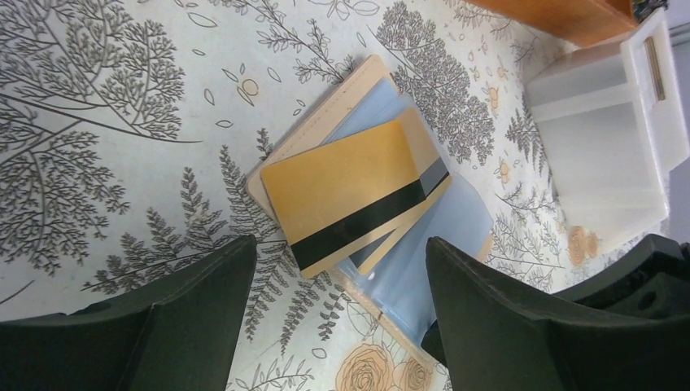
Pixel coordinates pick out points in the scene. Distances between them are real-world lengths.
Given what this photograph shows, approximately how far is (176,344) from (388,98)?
0.160 m

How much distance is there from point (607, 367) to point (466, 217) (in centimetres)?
19.7

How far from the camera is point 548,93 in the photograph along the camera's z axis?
0.965ft

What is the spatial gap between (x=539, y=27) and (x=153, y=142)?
1.147ft

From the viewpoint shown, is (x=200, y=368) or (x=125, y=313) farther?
(x=200, y=368)

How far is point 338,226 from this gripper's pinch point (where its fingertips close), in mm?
21

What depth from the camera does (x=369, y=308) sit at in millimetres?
190

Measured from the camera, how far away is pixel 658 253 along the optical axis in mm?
138

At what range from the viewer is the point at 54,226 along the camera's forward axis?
0.114 metres

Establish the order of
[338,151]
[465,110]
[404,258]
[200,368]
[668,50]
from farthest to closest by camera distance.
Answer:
1. [668,50]
2. [465,110]
3. [404,258]
4. [338,151]
5. [200,368]

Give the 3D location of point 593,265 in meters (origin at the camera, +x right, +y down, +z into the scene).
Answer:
(0.273, 0.073, 0.382)

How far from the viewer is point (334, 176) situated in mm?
171

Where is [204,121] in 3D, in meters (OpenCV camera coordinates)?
(-0.059, -0.032, 0.143)

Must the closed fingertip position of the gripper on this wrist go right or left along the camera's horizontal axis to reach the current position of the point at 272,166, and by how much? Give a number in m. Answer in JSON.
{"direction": "left", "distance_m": 0.031}

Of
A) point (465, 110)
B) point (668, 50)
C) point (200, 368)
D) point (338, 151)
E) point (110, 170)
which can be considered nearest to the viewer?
point (200, 368)

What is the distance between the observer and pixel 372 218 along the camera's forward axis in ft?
0.593

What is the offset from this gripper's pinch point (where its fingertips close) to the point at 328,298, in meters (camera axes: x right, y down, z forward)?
(-0.007, 0.031, 0.026)

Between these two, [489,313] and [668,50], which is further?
[668,50]

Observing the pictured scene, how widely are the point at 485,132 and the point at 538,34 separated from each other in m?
0.144

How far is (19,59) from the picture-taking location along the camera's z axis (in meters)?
0.111

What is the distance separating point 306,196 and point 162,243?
0.062 metres

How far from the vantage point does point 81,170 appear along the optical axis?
0.118m

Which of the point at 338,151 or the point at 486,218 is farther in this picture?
the point at 486,218

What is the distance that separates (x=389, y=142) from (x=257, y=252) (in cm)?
9.0

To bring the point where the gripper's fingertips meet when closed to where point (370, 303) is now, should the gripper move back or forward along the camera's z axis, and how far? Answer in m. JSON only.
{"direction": "forward", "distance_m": 0.042}

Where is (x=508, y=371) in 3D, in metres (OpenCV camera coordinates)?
(0.035, 0.037, 0.076)

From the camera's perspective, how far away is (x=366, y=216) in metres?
0.179
